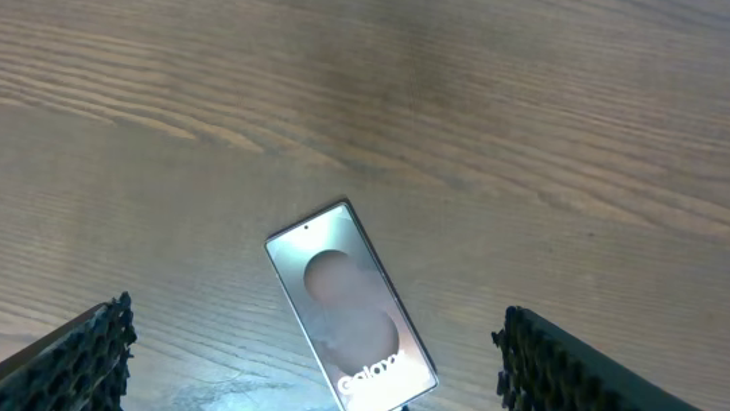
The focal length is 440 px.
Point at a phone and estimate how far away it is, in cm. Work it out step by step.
Position in the image: (371, 353)
Edge pixels: (306, 336), (395, 291)
Apparent span = √((395 − 306)² + (336 − 291)²) = 100 px
Real span ≈ 8.0 cm
Distance = focal length × real span / apparent span = 440 × 8.0 / 100 = 35.2 cm
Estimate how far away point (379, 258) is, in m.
0.37
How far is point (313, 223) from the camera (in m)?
0.36
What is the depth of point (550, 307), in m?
0.36
